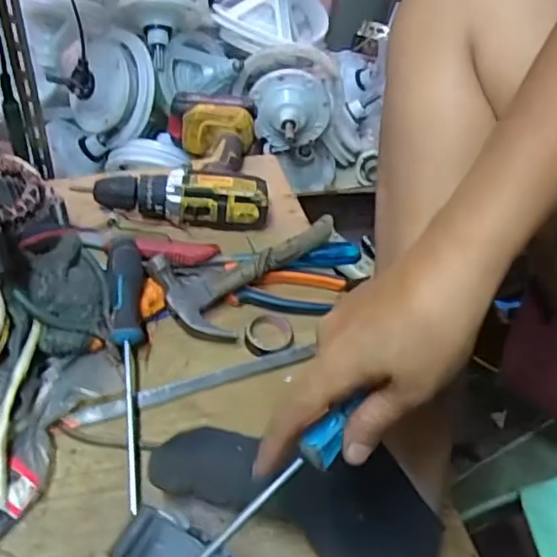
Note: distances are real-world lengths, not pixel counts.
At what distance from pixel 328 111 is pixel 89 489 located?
60.1cm

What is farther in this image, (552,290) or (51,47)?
(51,47)

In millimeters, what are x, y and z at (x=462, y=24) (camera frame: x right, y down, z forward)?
(125, -174, 396)

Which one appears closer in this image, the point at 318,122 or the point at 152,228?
the point at 152,228

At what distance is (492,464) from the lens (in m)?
0.575

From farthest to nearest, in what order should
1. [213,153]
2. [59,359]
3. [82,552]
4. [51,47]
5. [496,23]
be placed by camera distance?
[51,47] > [213,153] > [59,359] > [82,552] > [496,23]

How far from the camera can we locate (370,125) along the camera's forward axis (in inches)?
40.83

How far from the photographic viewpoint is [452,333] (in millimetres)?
280

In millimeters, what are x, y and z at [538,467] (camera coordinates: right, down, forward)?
(226, 164, 533)

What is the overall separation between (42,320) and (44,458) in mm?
115

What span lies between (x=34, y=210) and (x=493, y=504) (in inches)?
19.47

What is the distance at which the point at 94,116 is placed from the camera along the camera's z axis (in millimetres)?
785

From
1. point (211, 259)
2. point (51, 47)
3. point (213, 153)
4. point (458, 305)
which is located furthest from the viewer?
point (51, 47)

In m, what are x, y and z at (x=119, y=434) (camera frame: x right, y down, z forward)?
(-0.134, 0.130, 0.494)

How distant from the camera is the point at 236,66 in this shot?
2.584 ft

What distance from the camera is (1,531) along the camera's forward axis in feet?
1.421

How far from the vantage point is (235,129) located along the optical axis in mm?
740

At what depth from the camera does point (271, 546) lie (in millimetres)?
464

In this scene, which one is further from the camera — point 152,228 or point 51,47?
point 51,47

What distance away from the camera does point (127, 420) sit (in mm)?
497

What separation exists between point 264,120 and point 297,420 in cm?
61.3

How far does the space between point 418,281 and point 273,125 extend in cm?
61.2

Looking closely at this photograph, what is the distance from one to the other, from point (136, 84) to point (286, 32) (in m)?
0.265
